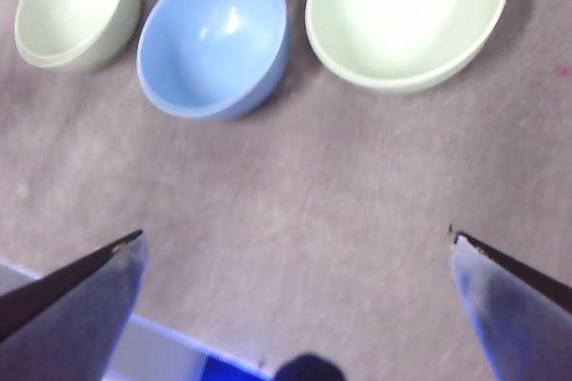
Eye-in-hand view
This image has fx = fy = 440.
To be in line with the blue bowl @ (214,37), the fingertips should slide 8.3 centimeters to the left.
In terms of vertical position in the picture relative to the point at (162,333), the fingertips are further up.
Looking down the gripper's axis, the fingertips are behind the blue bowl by 32.1 centimeters.
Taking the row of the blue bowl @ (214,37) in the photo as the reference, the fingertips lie below it.
